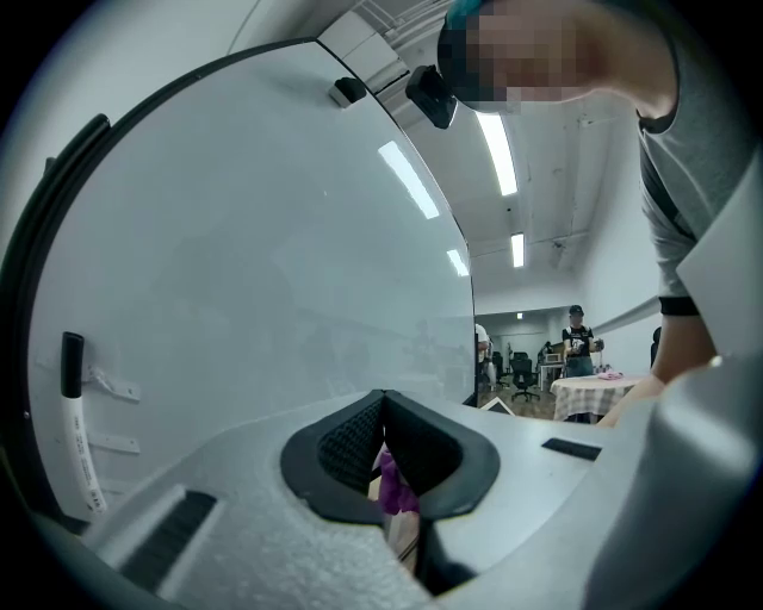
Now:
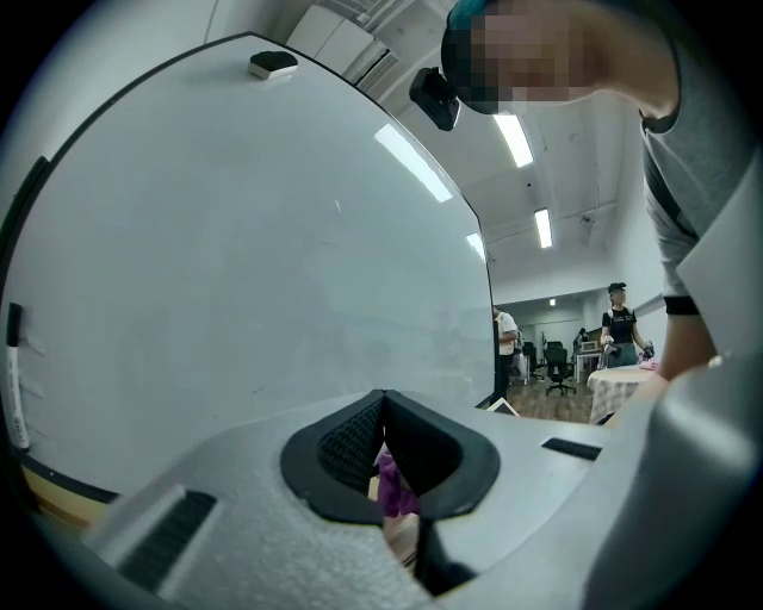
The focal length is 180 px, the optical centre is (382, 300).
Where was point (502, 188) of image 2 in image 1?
[484, 211]
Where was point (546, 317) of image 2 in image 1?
[512, 329]
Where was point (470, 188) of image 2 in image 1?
[456, 208]
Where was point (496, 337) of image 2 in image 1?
[476, 346]
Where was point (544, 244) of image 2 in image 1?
[516, 264]
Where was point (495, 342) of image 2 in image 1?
[475, 350]
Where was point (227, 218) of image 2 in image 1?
[345, 255]
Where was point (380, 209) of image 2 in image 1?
[418, 247]
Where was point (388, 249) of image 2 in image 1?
[422, 280]
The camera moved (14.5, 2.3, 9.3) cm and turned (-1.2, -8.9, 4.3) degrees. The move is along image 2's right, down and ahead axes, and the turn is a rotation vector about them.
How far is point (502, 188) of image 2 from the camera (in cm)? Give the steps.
In image 1: (484, 211)
Lens distortion: too large to triangulate
Depth: about 230.5 cm
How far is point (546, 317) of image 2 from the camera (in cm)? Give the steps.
In image 1: (512, 329)
Lens distortion: too large to triangulate
Depth: about 371.6 cm
